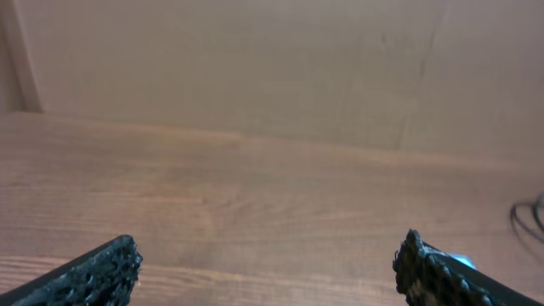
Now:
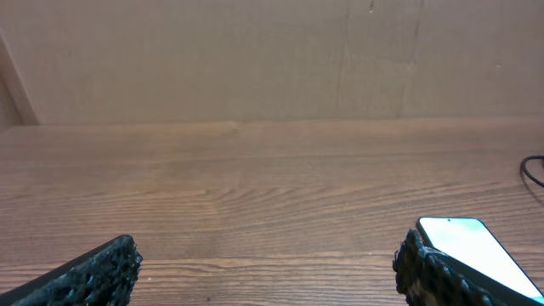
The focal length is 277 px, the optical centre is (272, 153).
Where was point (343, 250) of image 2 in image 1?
[334, 275]
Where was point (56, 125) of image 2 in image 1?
[59, 115]
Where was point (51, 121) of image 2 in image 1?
[54, 111]
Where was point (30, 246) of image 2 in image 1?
[20, 237]
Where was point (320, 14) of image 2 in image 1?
[332, 42]
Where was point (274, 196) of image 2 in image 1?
[270, 214]
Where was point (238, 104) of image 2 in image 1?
[243, 117]
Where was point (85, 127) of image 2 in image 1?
[88, 122]
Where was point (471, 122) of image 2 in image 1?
[466, 162]
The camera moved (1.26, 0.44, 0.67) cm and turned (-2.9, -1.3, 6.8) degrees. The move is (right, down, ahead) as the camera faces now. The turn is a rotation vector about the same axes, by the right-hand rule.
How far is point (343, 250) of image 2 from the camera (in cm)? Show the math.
In image 1: (334, 275)
Lens distortion: small
Without the rotation = (334, 275) rotated by (2.9, 1.3, -6.8) degrees = (352, 251)
Parallax in x = 352 - 343 = 9 px, too small to triangulate
Depth ≈ 30.5 cm
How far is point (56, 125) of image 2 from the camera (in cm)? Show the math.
In image 1: (59, 115)
Lens distortion: small
Without the rotation = (59, 115) rotated by (2.9, 1.3, -6.8) degrees = (64, 126)
Parallax in x = 64 - 56 = 8 px, too small to triangulate
Depth ≈ 61.1 cm
